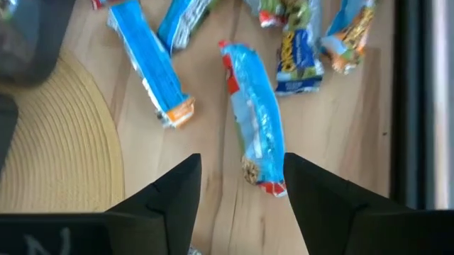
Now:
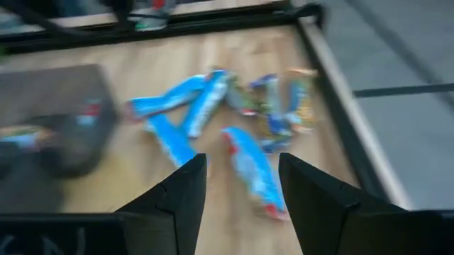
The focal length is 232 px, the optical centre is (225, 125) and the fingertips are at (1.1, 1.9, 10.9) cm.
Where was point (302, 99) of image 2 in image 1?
[362, 11]
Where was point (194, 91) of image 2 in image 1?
out of view
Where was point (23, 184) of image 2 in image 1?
out of view
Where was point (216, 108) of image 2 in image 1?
[216, 0]
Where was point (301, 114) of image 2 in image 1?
[349, 40]
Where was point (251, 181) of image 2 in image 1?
[250, 142]
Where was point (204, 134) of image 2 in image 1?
[193, 45]
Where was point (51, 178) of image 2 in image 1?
out of view
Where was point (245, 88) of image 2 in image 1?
out of view
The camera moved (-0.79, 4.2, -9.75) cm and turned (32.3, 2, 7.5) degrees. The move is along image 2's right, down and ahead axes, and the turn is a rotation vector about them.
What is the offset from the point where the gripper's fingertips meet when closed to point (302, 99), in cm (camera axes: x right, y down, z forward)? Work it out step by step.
Match in image 1: (362, 11)
Lens distortion: small
With the camera's turn undone = (362, 11) rotated by (-32.3, -2, -7.5) degrees = (331, 136)
Shift in y = 136 - 99 = 37 px
Pixels from centre = 136 - 125 = 11 px
Depth = (focal length * move down - pixels from centre * move ahead) / shift = (232 * 4.2 - 11 * (-9.75)) / 37 = (974.4 - (-107.25)) / 37 = 1081.65 / 37 = 29.2 cm
Right of the camera ≈ 9.8 cm
Down from the camera ≈ -3.4 cm
From the fingertips = (right, down, depth) - fingertips = (9.8, -3.4, 29.2) - (1.1, 1.9, 10.9) = (8.7, -5.3, 18.3) cm
Would closing now pinch that exact spot? no
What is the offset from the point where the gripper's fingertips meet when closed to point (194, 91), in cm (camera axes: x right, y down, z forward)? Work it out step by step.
Match in image 1: out of view, so can't triangulate
Depth ≈ 35.1 cm
Right of the camera ≈ -4.6 cm
Down from the camera ≈ -5.3 cm
From the fingertips = (right, down, depth) - fingertips = (-4.6, -5.3, 35.1) - (1.1, 1.9, 10.9) = (-5.7, -7.2, 24.2) cm
Would closing now pinch that exact spot? no
